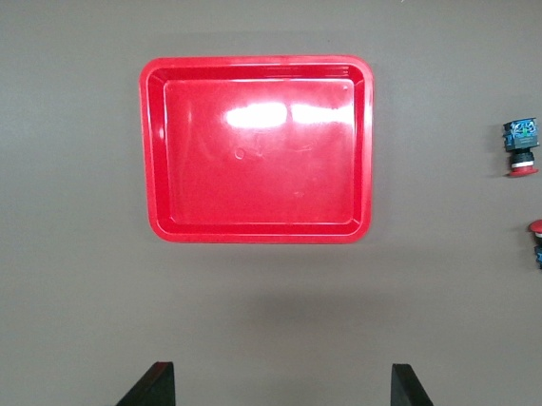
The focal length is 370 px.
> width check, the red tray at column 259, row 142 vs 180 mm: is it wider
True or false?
true
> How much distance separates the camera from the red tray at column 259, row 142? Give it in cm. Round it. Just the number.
55
